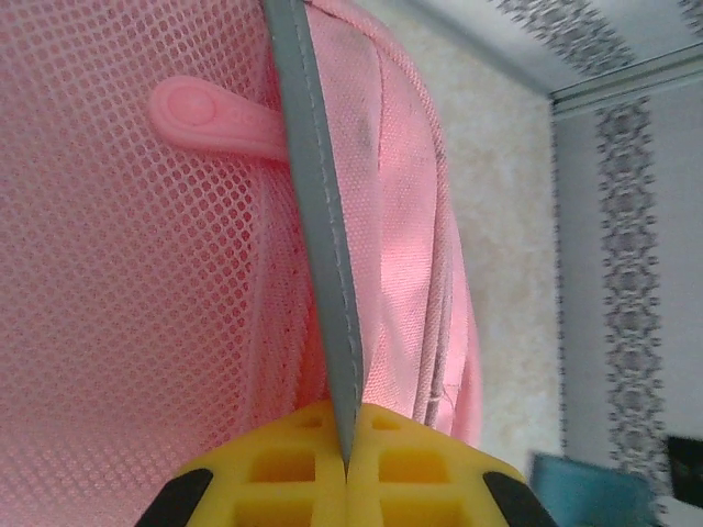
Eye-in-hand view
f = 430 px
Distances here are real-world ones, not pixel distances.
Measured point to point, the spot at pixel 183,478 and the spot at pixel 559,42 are 0.659 metres apart.
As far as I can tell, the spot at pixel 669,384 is 0.609 metres from the camera.
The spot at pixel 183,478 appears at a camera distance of 0.062 metres.
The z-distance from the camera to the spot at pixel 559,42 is 0.552 metres.
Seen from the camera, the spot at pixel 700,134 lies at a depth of 0.586 metres.
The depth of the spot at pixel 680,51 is 0.579 metres.
